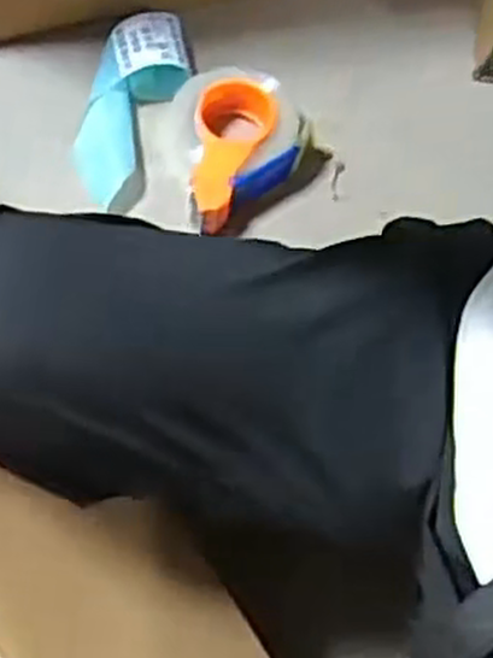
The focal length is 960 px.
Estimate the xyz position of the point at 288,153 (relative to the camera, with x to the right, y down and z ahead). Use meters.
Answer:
(0.042, -0.175, 0.952)

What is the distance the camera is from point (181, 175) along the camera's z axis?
962 mm

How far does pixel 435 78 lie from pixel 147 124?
1.047ft

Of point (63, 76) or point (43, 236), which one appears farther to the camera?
point (63, 76)

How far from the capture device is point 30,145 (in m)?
1.00

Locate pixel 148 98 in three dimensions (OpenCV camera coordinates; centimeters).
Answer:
(-10.4, -24.8, 100.8)

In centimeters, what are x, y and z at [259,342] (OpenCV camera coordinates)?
(0.7, 0.7, 49.9)

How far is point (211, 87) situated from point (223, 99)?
2.2 centimetres

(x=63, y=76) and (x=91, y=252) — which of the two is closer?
(x=91, y=252)

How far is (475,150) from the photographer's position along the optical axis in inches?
41.05

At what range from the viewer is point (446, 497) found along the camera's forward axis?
0.55 meters

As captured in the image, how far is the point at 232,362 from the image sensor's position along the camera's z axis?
494mm

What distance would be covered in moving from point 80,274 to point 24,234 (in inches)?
1.31

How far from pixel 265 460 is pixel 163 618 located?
14.8cm

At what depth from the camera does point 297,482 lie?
0.52m

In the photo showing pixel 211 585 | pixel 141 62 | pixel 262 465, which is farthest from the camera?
pixel 141 62

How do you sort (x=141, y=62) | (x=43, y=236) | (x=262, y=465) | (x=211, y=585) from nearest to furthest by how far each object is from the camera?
(x=43, y=236), (x=262, y=465), (x=211, y=585), (x=141, y=62)

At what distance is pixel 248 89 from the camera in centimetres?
99.2

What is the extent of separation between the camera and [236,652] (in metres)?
0.61

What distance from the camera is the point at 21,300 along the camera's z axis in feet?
1.48

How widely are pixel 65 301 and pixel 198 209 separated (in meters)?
0.50

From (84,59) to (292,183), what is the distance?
0.921ft

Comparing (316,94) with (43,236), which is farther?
(316,94)
